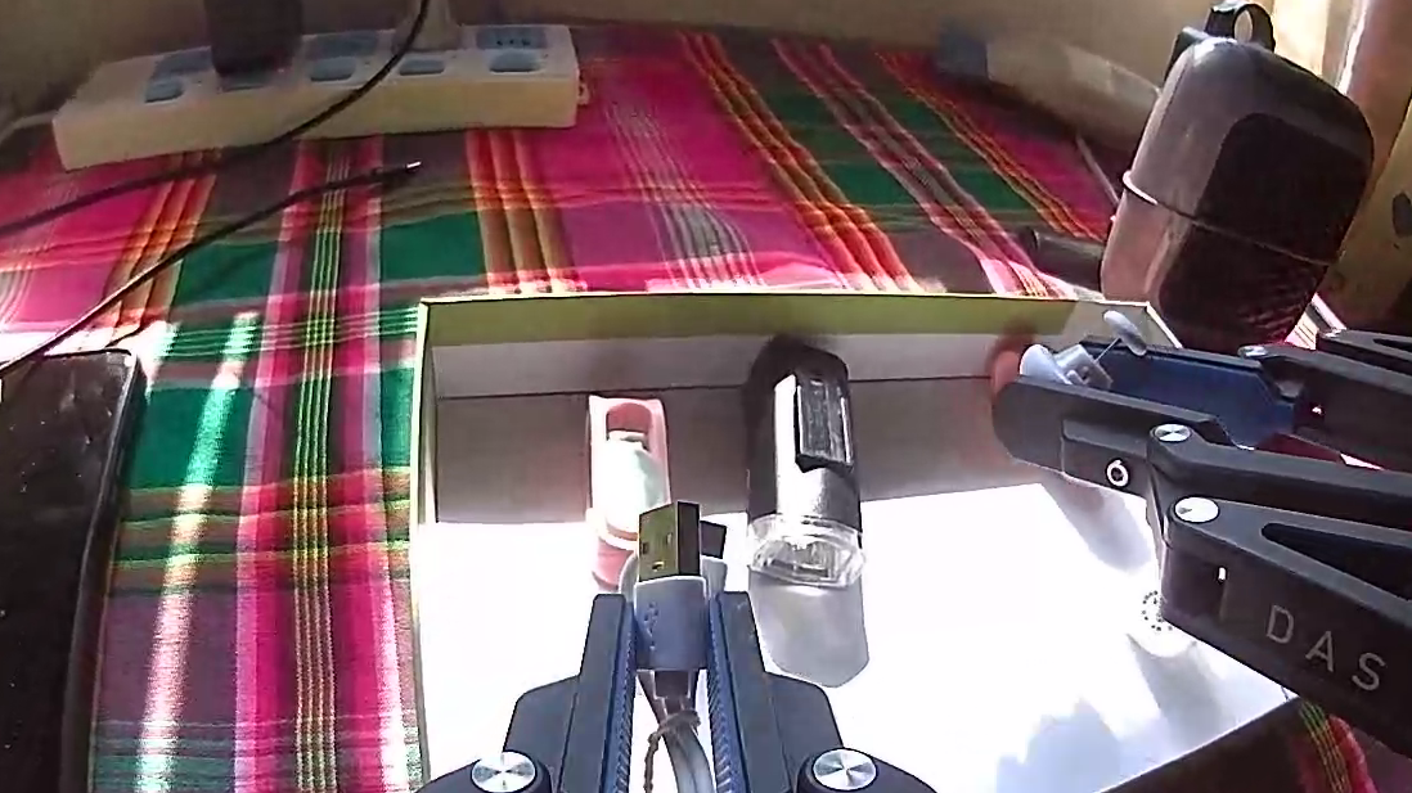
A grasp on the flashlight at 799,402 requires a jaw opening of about 2.6 cm.
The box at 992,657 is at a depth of 18.2 cm.
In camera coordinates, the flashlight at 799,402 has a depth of 20.1 cm.
